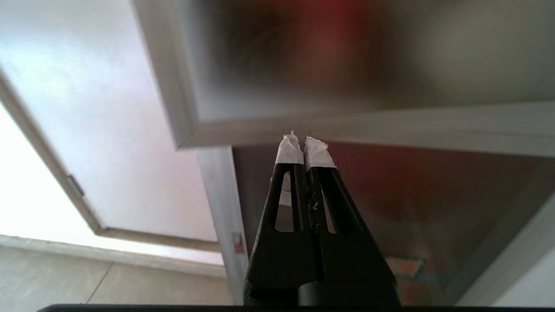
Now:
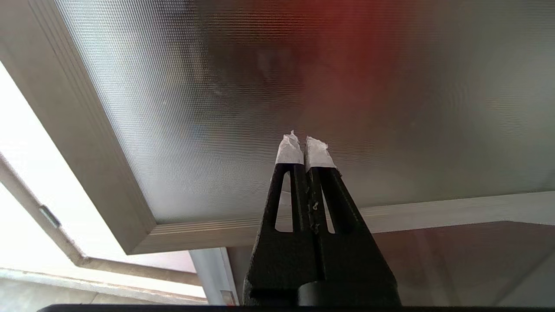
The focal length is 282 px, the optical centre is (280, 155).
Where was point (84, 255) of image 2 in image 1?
[103, 226]
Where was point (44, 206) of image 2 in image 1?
[71, 176]
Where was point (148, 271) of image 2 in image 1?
[160, 239]
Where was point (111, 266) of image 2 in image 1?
[127, 235]
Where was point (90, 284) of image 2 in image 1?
[107, 253]
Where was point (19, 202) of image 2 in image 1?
[50, 171]
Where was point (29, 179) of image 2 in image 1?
[60, 149]
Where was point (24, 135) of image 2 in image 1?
[60, 108]
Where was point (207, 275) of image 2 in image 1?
[220, 217]
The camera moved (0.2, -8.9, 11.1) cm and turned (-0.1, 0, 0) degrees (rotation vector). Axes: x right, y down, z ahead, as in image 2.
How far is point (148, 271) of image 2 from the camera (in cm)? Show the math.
Match in image 1: (160, 239)
Lens distortion: small
Without the rotation = (160, 239) rotated by (0.1, 0, 0) degrees = (160, 238)
Disparity in y = 238 - 271 = -33 px
Pixels from centre = 238 - 155 = 83 px
Depth = (focal length * move down - pixels from centre * move ahead) / disparity = (282 * (-8.9) - 83 * 11.1) / (-33) = (-2509.8 - 921.3) / (-33) = -3431.1 / (-33) = 104.0 cm
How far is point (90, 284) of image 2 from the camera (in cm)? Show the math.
Match in image 1: (107, 253)
Lens distortion: small
Without the rotation = (107, 253) rotated by (0.1, 0, 0) degrees = (107, 252)
Disparity in y = 252 - 284 = -32 px
Pixels from centre = 252 - 155 = 97 px
Depth = (focal length * move down - pixels from centre * move ahead) / disparity = (282 * (-8.9) - 97 * 11.1) / (-32) = (-2509.8 - 1076.7) / (-32) = -3586.5 / (-32) = 112.1 cm
